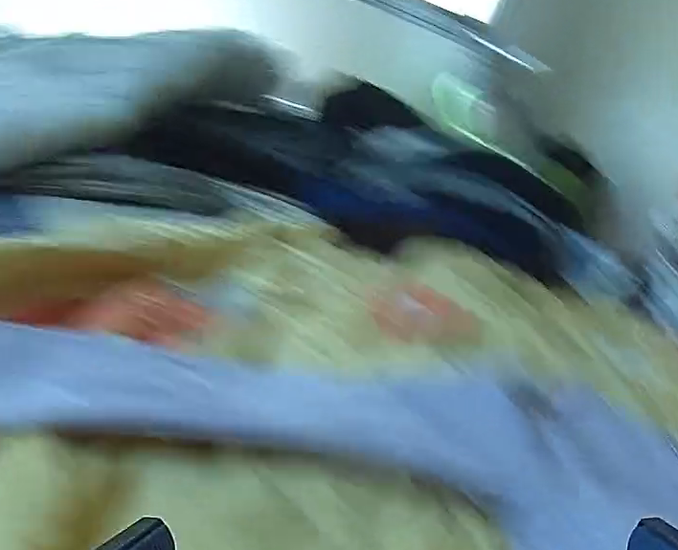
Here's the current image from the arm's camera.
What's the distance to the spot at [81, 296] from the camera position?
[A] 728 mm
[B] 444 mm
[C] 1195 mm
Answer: B
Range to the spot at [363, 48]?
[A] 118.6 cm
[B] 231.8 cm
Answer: B
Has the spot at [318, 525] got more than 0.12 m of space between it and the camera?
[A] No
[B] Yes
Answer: B
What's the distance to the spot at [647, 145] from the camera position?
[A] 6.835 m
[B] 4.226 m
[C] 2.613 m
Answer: C
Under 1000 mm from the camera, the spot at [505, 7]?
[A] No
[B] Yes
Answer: A
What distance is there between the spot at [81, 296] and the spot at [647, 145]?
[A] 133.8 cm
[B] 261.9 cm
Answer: B
